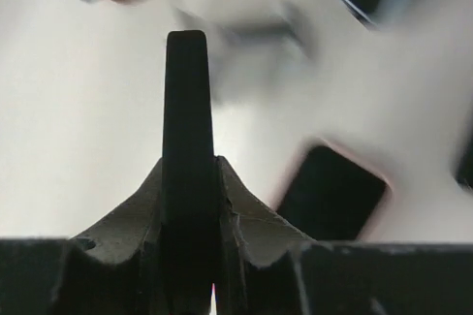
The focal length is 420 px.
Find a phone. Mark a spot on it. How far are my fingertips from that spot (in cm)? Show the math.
Where the fingertips would meet: pixel (193, 165), depth: about 15.0 cm
Phone: pixel (334, 196), depth: about 31.6 cm
Ahead = object depth - fingertip depth = 31.6 - 15.0 = 16.6 cm
Right of the fingertips: about 10.5 cm
Down from the fingertips: about 4.3 cm
Straight-line distance = sqrt(ahead^2 + right^2 + down^2) = sqrt(16.6^2 + 10.5^2 + 4.3^2) = 20.1 cm
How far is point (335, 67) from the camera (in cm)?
33.0
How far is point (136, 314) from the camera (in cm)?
5.9
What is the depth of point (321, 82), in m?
0.33
